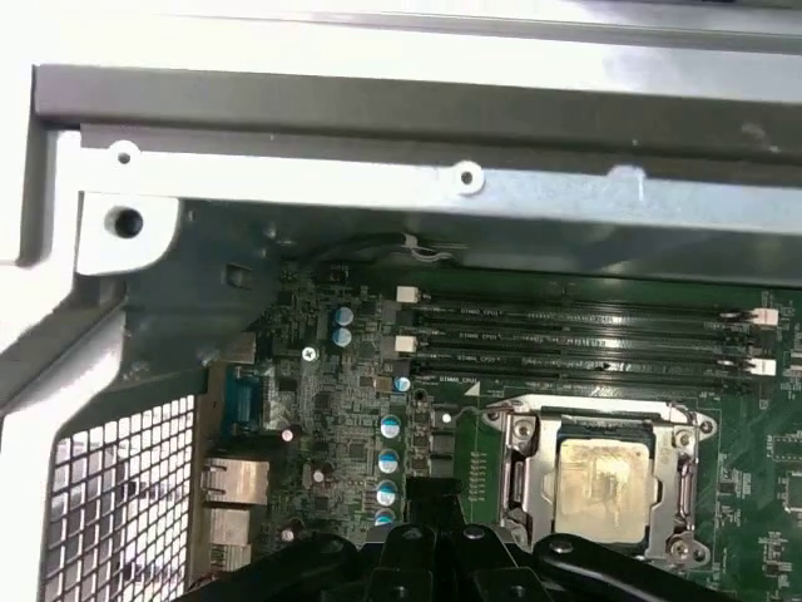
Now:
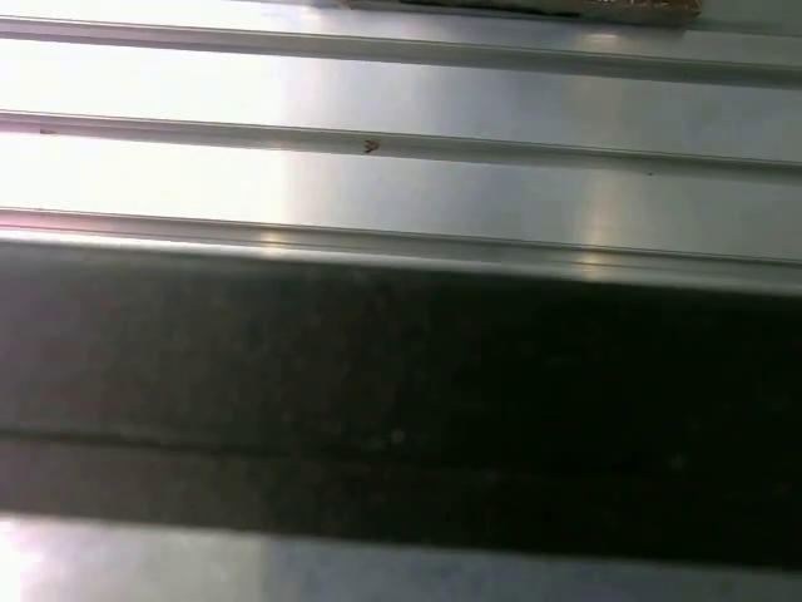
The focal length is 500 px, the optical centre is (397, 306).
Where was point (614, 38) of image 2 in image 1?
[766, 18]
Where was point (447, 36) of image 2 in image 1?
[627, 20]
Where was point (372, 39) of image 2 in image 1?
[565, 22]
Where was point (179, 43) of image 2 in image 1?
[406, 25]
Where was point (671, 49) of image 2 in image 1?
out of view
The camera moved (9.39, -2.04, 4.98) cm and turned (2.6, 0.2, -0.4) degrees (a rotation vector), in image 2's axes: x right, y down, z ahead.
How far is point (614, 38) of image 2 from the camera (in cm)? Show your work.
In image 1: (766, 18)
Lens distortion: small
With the camera's turn undone = (766, 18) rotated by (-2.6, -0.2, 0.4) degrees = (756, 51)
Disparity in x = 756 - 614 = 142 px
Pixels from centre = 756 - 397 = 359 px
Depth = (focal length × move right - pixels from centre × move ahead) / disparity = (500 × 9.39 - 359 × 4.98) / 142 = (4695 - 1787.82) / 142 = 2907.18 / 142 = 20.5 cm
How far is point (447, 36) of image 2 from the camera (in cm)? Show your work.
In image 1: (627, 20)
Lens distortion: small
With the camera's turn undone = (627, 20) rotated by (-2.6, -0.2, 0.4) degrees = (621, 51)
Disparity in x = 621 - 447 = 174 px
Pixels from centre = 621 - 397 = 224 px
Depth = (focal length × move right - pixels from centre × move ahead) / disparity = (500 × 9.39 - 224 × 4.98) / 174 = (4695 - 1115.52) / 174 = 3579.48 / 174 = 20.6 cm
